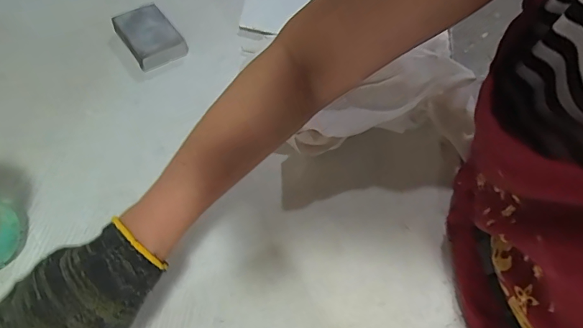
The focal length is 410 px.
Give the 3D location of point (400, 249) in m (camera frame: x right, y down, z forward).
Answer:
(0.117, 0.095, 0.455)

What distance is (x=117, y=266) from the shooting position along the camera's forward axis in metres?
0.28

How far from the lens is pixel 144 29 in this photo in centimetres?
58.0

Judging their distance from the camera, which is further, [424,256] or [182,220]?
[424,256]

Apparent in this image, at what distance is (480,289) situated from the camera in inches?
15.82

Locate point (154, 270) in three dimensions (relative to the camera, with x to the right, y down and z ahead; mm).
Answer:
(-102, 79, 290)

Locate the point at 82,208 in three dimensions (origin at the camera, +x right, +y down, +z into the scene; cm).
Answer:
(-23.8, 5.0, 43.8)

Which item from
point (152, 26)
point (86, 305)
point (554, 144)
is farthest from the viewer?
point (152, 26)

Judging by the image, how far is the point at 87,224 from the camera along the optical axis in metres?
0.43

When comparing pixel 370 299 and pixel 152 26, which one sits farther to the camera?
pixel 152 26

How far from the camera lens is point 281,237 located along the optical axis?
44.3 cm

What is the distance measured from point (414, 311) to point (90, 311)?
12.17 inches

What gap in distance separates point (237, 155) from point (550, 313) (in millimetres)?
241

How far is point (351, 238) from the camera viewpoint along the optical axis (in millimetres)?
452

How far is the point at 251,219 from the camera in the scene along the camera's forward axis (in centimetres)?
44.9

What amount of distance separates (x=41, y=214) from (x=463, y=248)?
45.3 centimetres

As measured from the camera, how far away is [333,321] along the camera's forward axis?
1.315ft

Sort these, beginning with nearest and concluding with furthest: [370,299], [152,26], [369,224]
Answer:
[370,299]
[369,224]
[152,26]

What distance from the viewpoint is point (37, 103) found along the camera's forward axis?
50.5 cm

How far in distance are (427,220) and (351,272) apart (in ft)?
0.37

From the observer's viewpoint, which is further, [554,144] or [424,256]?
[424,256]

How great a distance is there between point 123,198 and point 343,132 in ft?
0.88

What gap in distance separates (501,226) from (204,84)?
41.4 centimetres
